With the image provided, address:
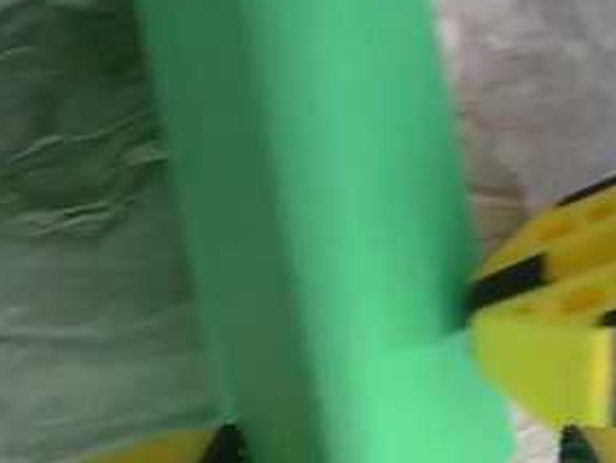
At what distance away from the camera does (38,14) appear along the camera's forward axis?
12.9cm

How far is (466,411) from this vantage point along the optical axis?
0.22 metres

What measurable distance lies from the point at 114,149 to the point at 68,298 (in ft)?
0.08

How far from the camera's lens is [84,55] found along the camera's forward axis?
0.444ft

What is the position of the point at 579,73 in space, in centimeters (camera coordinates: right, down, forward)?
(7.9, -4.6, 24.0)

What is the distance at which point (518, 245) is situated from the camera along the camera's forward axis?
215mm

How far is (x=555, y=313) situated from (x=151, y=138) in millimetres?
93

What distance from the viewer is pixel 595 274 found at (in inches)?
7.21

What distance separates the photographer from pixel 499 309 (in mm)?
196

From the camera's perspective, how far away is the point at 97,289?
144mm

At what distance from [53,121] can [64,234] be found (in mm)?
18

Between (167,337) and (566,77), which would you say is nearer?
(167,337)

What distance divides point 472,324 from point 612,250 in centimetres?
3.9

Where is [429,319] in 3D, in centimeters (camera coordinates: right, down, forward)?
(2.9, 2.0, 20.2)

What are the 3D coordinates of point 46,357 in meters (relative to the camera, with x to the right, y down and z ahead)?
(-0.040, 0.019, 0.139)

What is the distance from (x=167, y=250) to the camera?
0.15 meters

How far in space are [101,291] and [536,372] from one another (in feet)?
0.31

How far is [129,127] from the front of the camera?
0.14 m

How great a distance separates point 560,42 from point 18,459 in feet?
0.56
